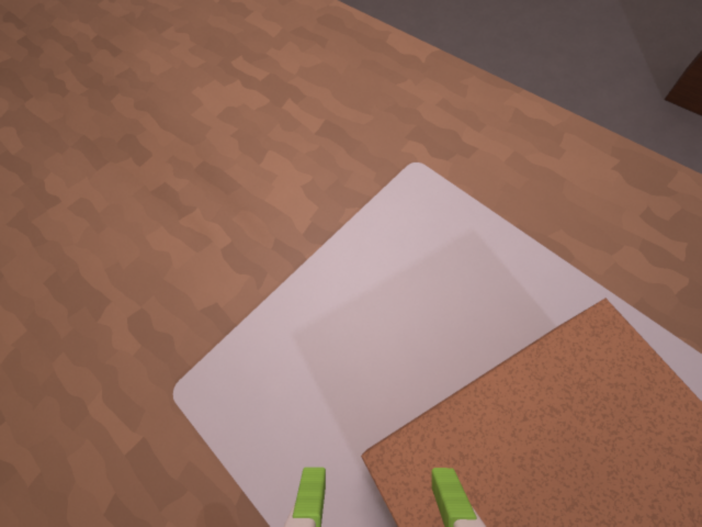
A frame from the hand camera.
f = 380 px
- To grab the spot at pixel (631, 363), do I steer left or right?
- right
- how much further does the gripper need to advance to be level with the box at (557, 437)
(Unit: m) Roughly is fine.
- 0.06 m
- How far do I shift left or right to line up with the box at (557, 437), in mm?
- right: 97 mm
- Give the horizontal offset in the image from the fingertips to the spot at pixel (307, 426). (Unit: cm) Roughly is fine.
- left: 4 cm
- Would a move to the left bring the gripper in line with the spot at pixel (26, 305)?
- yes
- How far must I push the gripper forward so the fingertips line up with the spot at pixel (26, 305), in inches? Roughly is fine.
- 8 in
